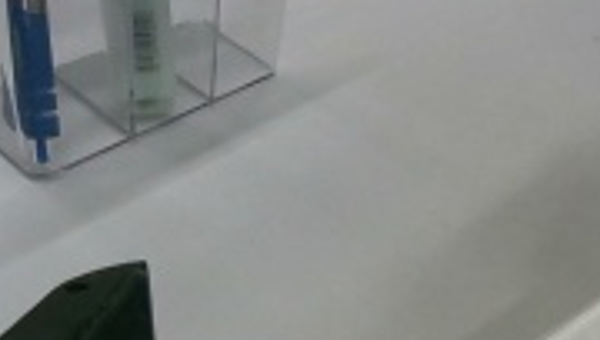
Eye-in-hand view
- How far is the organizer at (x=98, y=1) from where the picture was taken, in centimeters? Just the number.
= 25.0
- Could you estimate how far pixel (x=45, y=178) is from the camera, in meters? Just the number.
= 0.275
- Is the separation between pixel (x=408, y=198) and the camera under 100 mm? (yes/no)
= no
